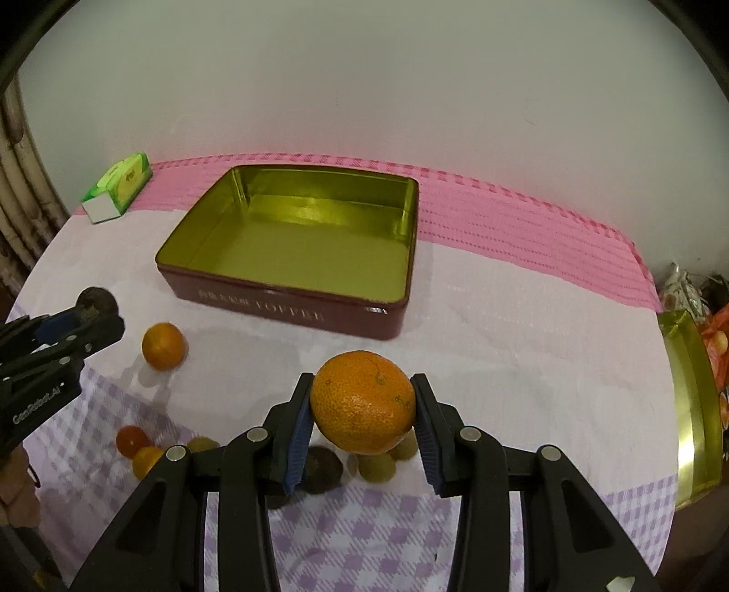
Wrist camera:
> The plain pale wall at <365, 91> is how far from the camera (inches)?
Roughly 11.4 inches from the viewpoint.
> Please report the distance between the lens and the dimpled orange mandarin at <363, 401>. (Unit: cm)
Its depth is about 8.8 centimeters.
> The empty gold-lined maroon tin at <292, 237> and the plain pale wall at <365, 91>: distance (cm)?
Roughly 22.8 centimeters.
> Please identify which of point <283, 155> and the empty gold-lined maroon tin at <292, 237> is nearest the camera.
the empty gold-lined maroon tin at <292, 237>
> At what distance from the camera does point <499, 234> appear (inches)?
It's about 11.9 inches away.
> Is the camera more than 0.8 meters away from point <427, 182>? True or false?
false
